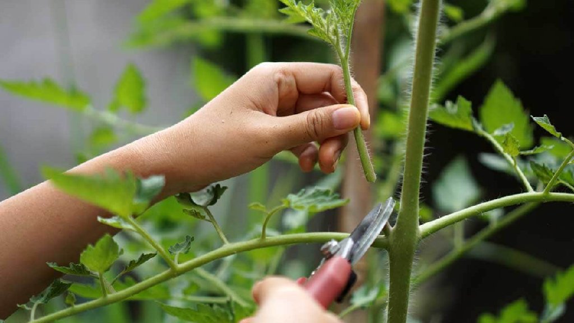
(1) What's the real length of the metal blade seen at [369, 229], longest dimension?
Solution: approximately 5.5 cm
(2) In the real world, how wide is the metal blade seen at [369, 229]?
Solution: approximately 1.6 cm
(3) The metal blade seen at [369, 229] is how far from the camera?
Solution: approximately 68.2 cm
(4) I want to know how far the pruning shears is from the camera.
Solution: approximately 66.3 cm
